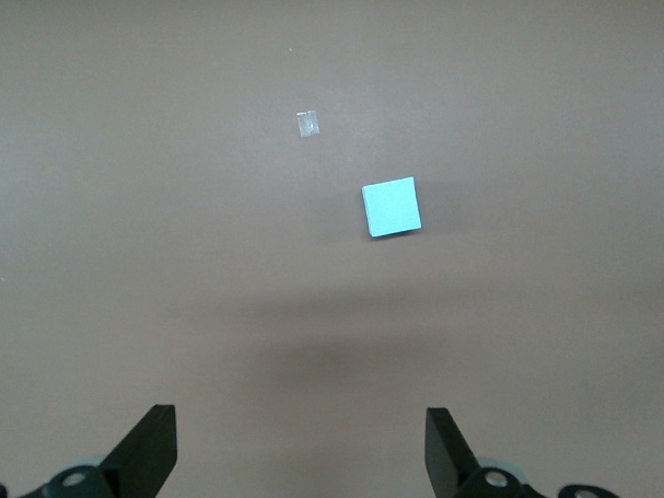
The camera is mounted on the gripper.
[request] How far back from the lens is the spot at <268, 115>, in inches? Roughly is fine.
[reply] Approx. 21 inches.
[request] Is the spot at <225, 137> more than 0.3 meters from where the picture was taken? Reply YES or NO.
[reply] YES.
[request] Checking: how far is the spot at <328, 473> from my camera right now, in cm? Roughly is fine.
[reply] Approx. 60 centimeters.
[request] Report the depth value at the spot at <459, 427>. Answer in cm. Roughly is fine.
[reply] Approx. 58 centimeters.
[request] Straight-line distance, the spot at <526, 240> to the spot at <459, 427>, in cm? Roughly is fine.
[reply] Approx. 27 centimeters.
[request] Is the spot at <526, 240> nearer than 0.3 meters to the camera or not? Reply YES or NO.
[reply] NO.
